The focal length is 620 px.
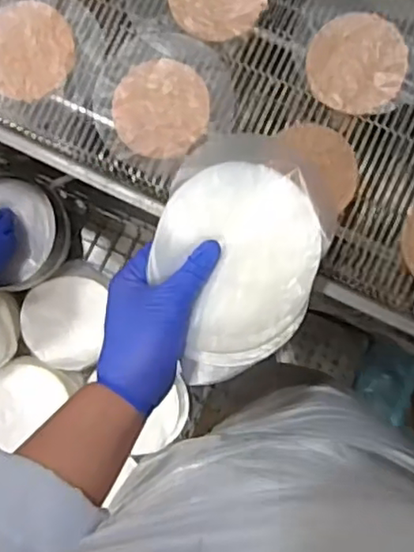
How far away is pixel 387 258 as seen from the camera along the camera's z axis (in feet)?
1.751

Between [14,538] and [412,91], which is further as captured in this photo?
[412,91]

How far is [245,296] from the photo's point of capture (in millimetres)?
459

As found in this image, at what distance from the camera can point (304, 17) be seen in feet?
1.721

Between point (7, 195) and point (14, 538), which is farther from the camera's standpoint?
point (7, 195)

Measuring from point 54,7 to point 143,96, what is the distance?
116 millimetres

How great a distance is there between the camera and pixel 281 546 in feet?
0.834

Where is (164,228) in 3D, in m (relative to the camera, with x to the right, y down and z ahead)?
(-0.031, -0.036, 0.459)

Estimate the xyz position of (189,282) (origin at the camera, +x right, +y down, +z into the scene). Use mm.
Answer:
(-13, 3, 459)

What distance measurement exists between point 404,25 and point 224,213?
242mm

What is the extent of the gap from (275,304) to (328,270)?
9.7cm

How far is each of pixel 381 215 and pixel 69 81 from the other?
0.298 metres

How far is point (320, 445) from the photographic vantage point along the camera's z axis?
45.3 cm

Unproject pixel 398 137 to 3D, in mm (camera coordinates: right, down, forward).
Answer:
(167, -122, 529)

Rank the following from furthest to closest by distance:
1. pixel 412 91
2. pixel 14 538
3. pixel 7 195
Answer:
pixel 7 195 → pixel 412 91 → pixel 14 538

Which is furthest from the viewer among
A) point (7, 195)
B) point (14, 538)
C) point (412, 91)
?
point (7, 195)

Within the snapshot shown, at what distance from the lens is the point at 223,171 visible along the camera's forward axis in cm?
45.3

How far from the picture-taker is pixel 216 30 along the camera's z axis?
1.728ft

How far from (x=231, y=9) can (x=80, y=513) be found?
41.0 centimetres

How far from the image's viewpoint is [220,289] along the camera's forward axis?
0.464 meters

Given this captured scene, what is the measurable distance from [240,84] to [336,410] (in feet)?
1.199

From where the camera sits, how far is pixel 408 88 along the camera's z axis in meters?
0.521

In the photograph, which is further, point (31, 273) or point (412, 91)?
point (31, 273)
